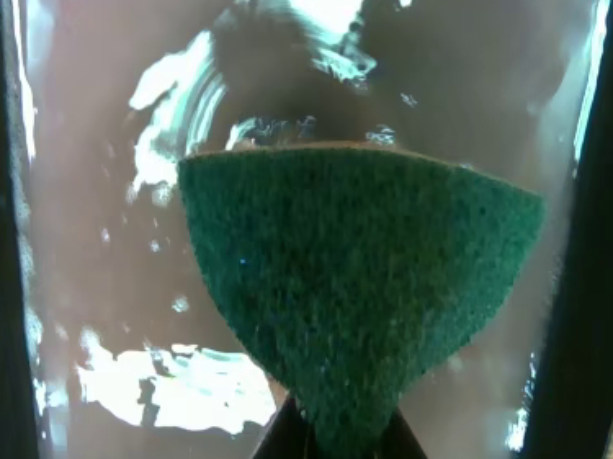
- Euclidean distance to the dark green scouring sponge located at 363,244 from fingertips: 0.038 m
